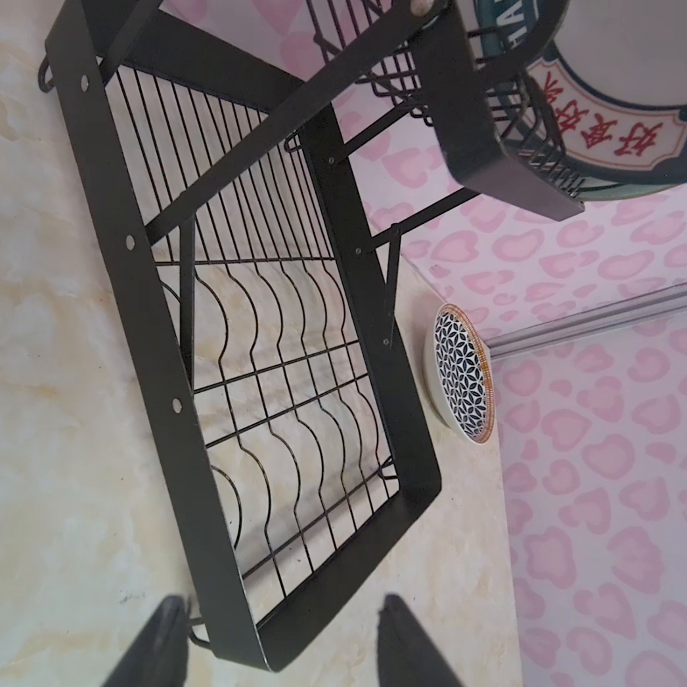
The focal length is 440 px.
Input: Tell me the end-effector-frame translation to the dish rack @ (144, 303). Answer in a sentence.
Output: 8.2 centimeters to the left, 0.2 centimeters up and 18.9 centimeters forward to get there.
